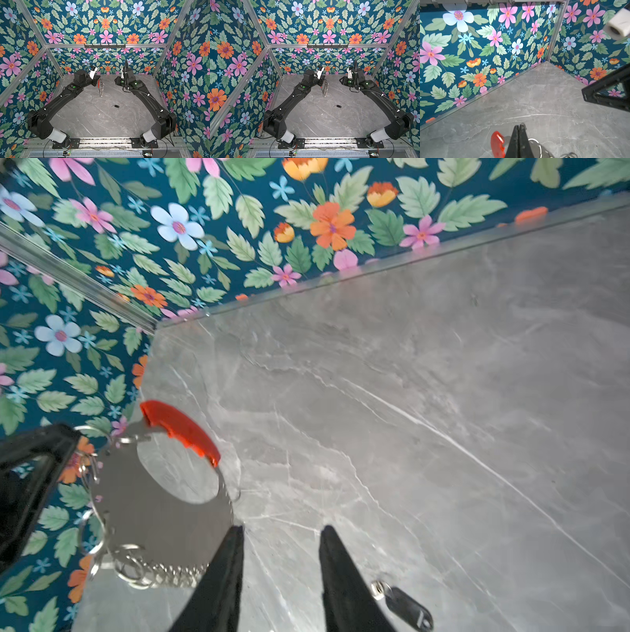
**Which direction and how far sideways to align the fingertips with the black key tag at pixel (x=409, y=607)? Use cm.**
Maybe 14.4 cm right.

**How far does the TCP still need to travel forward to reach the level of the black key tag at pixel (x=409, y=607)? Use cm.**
9.5 cm ahead.

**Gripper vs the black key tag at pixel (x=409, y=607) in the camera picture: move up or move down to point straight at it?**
Needs to go down.

